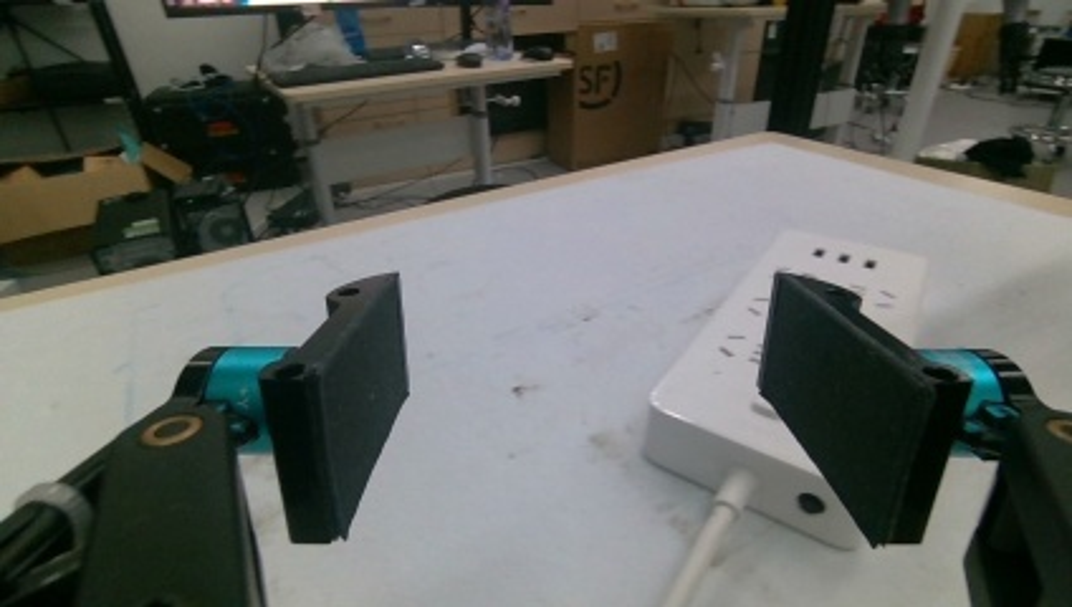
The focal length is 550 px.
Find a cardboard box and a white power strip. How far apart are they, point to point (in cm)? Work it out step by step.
Cardboard box: at (605, 112), depth ≈ 255.1 cm
White power strip: at (716, 428), depth ≈ 20.7 cm
Offset across the image ≈ 96.9 cm
Depth offset = 255.1 - 20.7 = 234.4 cm
Total distance = √(offset across the image² + depth offset²) = √(96.9² + 234.4²) = 253.6 cm
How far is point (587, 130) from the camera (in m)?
2.547
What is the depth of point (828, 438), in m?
0.087
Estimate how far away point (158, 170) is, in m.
2.039
